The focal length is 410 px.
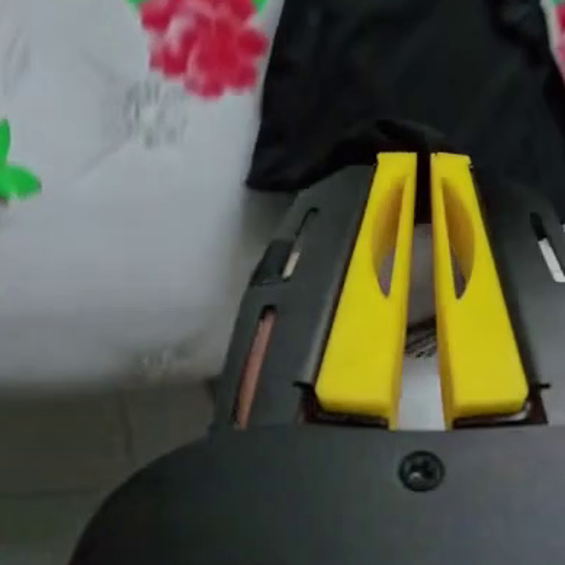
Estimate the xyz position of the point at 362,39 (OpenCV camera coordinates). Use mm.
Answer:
(61, -211, 313)

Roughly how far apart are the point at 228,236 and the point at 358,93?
0.165 meters

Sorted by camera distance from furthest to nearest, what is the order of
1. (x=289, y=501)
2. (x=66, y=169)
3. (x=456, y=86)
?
1. (x=456, y=86)
2. (x=66, y=169)
3. (x=289, y=501)

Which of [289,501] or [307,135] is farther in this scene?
[307,135]

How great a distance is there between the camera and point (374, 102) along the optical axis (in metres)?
0.329

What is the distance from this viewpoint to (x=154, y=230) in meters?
0.258

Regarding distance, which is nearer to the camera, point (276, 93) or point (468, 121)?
point (276, 93)

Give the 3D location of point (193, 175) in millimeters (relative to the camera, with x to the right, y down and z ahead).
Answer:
(-59, -66, 264)

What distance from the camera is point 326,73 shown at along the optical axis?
30.0cm

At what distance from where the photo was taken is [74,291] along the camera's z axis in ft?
0.790

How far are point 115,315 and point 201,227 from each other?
0.079m

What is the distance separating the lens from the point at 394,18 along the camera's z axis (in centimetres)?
32.3

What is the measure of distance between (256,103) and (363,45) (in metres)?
0.127

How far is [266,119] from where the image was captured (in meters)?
0.280

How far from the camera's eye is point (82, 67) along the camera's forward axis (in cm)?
21.8

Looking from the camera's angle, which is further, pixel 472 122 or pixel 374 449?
pixel 472 122

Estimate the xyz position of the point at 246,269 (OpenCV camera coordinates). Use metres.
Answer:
(-0.026, -0.009, 0.296)

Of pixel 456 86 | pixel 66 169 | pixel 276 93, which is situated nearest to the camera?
pixel 66 169

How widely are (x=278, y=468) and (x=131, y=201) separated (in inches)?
8.65

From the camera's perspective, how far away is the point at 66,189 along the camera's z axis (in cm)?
22.8

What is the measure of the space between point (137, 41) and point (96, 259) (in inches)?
5.22

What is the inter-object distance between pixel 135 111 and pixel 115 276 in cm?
9.9

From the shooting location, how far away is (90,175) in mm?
233
